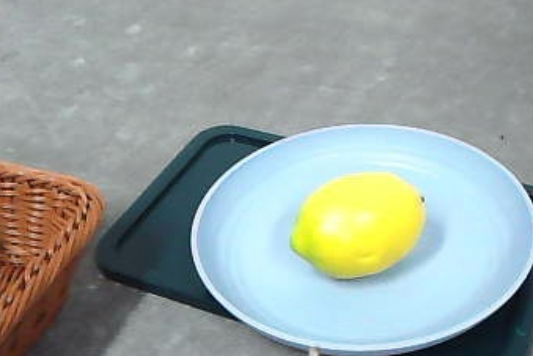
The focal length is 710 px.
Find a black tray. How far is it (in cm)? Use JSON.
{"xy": [150, 232], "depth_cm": 46.0}
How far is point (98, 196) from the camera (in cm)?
40.2
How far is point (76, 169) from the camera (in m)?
0.524
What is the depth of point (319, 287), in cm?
40.4
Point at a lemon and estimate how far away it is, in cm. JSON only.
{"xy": [357, 226], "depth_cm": 37.1}
